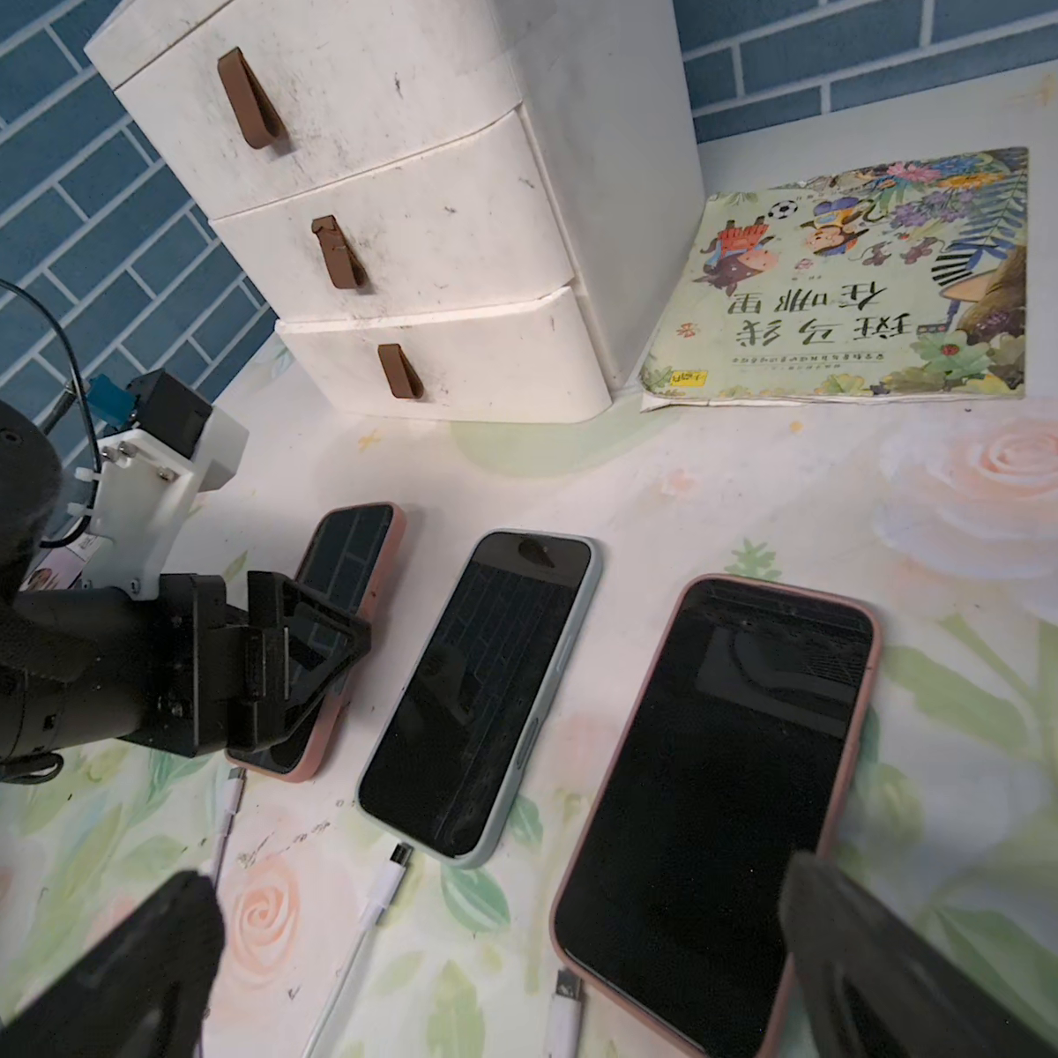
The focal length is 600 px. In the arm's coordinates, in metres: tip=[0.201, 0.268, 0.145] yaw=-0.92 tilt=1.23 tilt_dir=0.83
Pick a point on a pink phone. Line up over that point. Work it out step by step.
Pink phone: pixel (739, 751)
Going straight down, the gripper lands at: (674, 999)
Error right in the image ≈ 0.036 m
Error up in the image ≈ 0.067 m
Image right, in the arm's axes = (cos(yaw), sin(yaw)) = (cos(-0.92), sin(-0.92)) = (0.606, -0.796)
Image up, in the arm's axes = (-sin(yaw), cos(yaw)) = (0.796, 0.606)
Move = error right × image right + error up × image up = 0.036 × (0.606, -0.796) + 0.067 × (0.796, 0.606) = (0.075, 0.012) m
Goal = tip + move = (0.201, 0.268) + (0.075, 0.012) = (0.276, 0.280) m
Length of the move = √(0.075² + 0.012²) = 0.076 m
Already lined up (within 0.02 m)? 0.076 ≥ 0.02, so no
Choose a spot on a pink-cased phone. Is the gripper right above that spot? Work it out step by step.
Pink-cased phone: pixel (763, 585)
Going straight down, the gripper lands at: (674, 999)
Error right in the image ≈ 0.062 m
Error up in the image ≈ 0.128 m
Image right, in the arm's axes = (cos(yaw), sin(yaw)) = (cos(-0.92), sin(-0.92)) = (0.606, -0.796)
Image up, in the arm's axes = (-sin(yaw), cos(yaw)) = (0.796, 0.606)
Move = error right × image right + error up × image up = 0.062 × (0.606, -0.796) + 0.128 × (0.796, 0.606) = (0.139, 0.028) m
Goal = tip + move = (0.201, 0.268) + (0.139, 0.028) = (0.340, 0.296) m
Length of the move = √(0.139² + 0.028²) = 0.142 m
Lined up (within 0.02 m)? 0.142 ≥ 0.02, so no
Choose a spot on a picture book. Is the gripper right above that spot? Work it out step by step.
Picture book: pixel (851, 288)
Going straight down, the gripper lands at: (674, 999)
Error right in the image ≈ 0.154 m
Error up in the image ≈ 0.293 m
Image right, in the arm's axes = (cos(yaw), sin(yaw)) = (cos(-0.92), sin(-0.92)) = (0.606, -0.796)
Image up, in the arm's axes = (-sin(yaw), cos(yaw)) = (0.796, 0.606)
Move = error right × image right + error up × image up = 0.154 × (0.606, -0.796) + 0.293 × (0.796, 0.606) = (0.327, 0.055) m
Goal = tip + move = (0.201, 0.268) + (0.327, 0.055) = (0.528, 0.323) m
Length of the move = √(0.327² + 0.055²) = 0.332 m
Lined up (within 0.02 m)? 0.332 ≥ 0.02, so no
